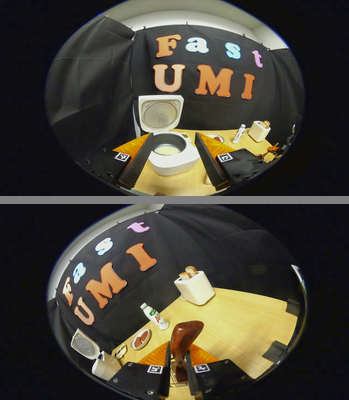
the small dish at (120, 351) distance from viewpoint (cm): 50.6
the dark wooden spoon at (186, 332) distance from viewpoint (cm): 7.6
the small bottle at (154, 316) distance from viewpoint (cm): 41.9
